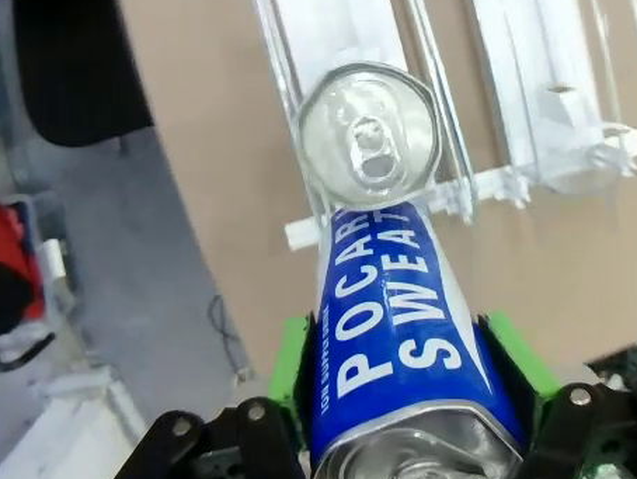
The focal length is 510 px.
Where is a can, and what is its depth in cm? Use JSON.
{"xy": [416, 427], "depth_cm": 9.7}
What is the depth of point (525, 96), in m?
0.307
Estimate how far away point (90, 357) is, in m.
1.334
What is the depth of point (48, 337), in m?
1.227
